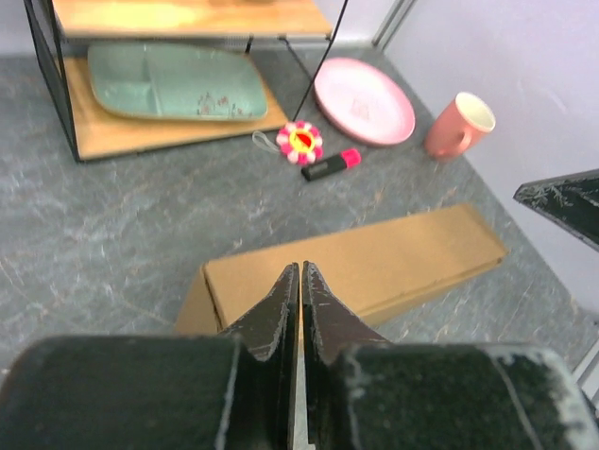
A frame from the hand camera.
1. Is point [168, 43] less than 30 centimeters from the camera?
No
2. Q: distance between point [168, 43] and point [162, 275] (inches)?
13.0 inches
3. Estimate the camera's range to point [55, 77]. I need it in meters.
0.362 meters
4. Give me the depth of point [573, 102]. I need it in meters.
0.588 meters
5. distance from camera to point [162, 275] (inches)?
15.4 inches
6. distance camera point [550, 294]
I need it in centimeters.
61.3 centimeters
